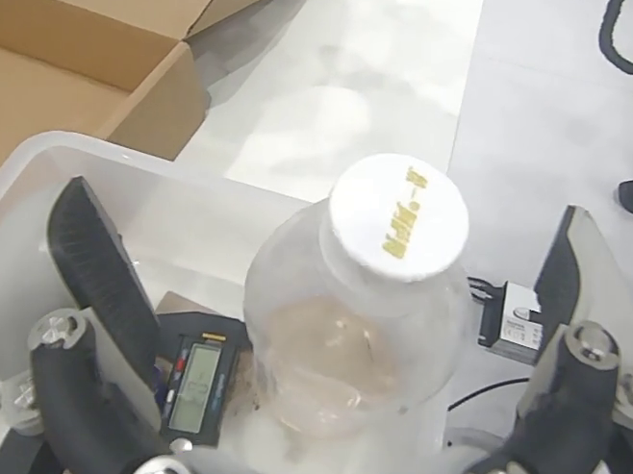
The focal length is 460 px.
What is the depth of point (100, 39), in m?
0.315
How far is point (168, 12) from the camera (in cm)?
31.0
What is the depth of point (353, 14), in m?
0.421
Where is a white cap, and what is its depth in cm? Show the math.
Pixel: (400, 218)
Endpoints: (335, 185), (462, 248)
Size in pixels = sqrt((462 - 335)^2 + (248 - 185)^2) = 142 px
True size ≈ 2.8 cm
Distance = focal length * true size / size in pixels = 460 * 2.8 / 142 = 9.1 cm
